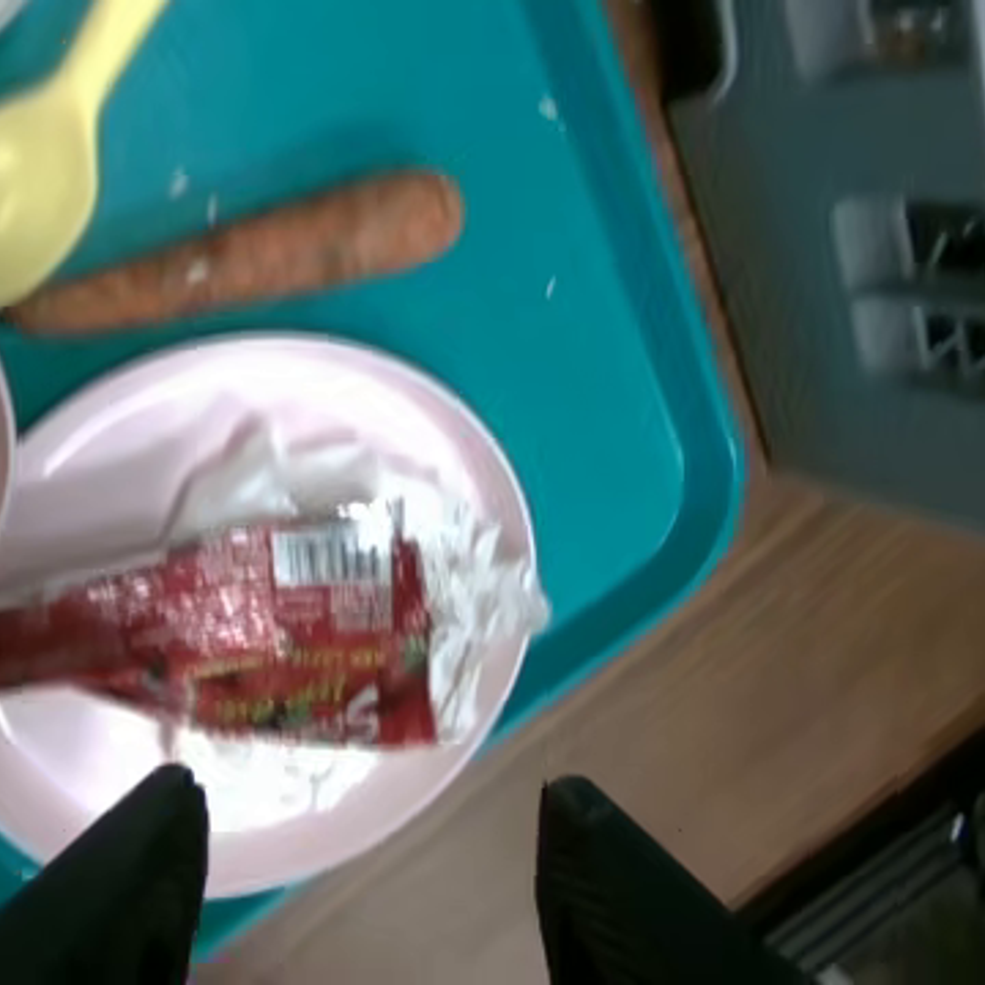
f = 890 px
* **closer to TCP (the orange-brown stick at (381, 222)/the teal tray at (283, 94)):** the orange-brown stick
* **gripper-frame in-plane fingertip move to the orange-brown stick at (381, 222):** right: 0.1 inches; up: 1.3 inches
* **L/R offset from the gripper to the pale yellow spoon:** left: 3.3 inches
